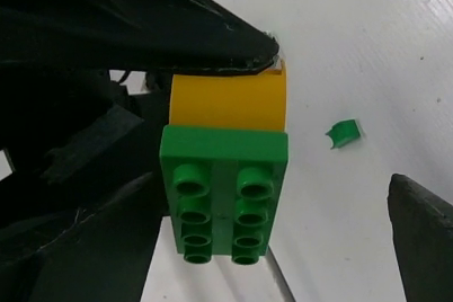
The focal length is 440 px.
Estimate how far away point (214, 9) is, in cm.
13.3
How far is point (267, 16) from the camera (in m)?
0.459
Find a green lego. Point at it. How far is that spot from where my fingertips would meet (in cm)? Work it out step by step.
Where the fingertips would meet: at (274, 182), depth ≈ 14.9 cm
Green lego: at (222, 174), depth ≈ 11.5 cm
Forward = object depth - fingertip depth = 11.5 - 14.9 = -3.4 cm
Right of the fingertips ≈ -1.2 cm
Down from the fingertips ≈ -0.6 cm
Total distance = sqrt(forward^2 + right^2 + down^2) = sqrt((-3.4)^2 + (-1.2)^2 + (-0.6)^2) = 3.7 cm
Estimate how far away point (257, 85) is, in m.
0.123
